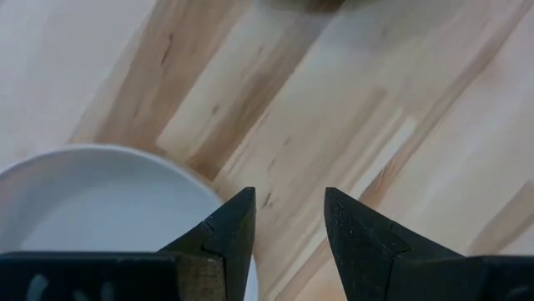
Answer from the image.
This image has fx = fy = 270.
Measured against the claw, the grey-beige plate at pixel x=101, y=208 lies left.
The vertical component of the grey-beige plate at pixel x=101, y=208's offset from the gripper axis, in the wrist image, is 1.5 inches down.
The fingertips would draw level with the grey-beige plate at pixel x=101, y=208 after a forward move of 2.2 inches.
